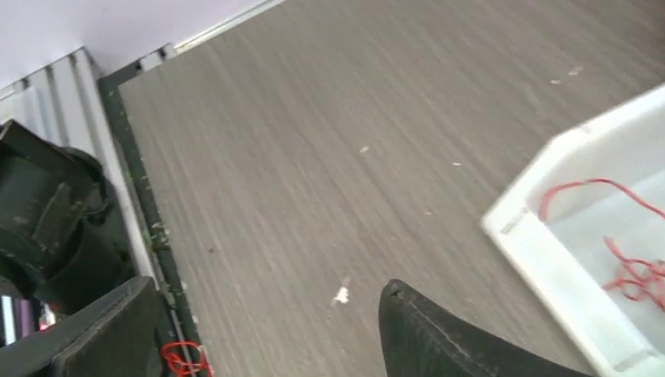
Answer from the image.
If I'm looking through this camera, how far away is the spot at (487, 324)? Around 310 millimeters
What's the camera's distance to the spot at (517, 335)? Around 303 millimeters
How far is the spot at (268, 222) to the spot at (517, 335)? Around 184 millimeters
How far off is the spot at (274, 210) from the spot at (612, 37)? Around 289 millimeters
